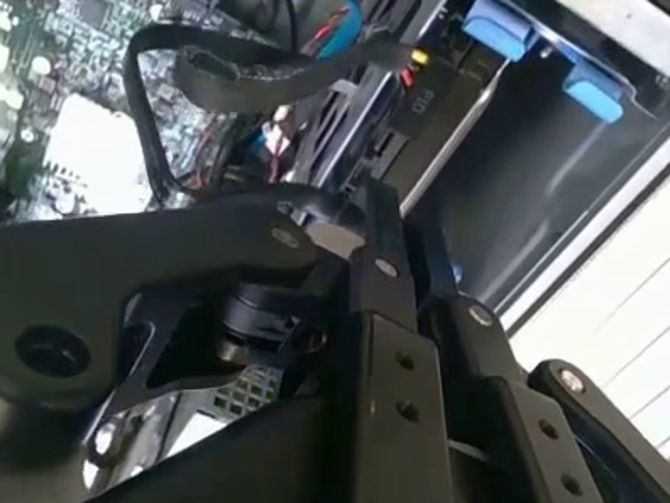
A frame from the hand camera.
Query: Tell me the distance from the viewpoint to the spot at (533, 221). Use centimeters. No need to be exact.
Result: 22 cm, roughly.
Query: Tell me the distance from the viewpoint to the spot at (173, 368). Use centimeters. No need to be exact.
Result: 10 cm, roughly.
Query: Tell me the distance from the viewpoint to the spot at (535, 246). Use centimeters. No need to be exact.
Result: 21 cm, roughly.
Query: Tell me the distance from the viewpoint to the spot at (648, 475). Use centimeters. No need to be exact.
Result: 10 cm, roughly.
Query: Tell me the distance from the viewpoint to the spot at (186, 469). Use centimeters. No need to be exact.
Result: 7 cm, roughly.
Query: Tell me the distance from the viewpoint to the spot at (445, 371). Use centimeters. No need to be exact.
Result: 12 cm, roughly.
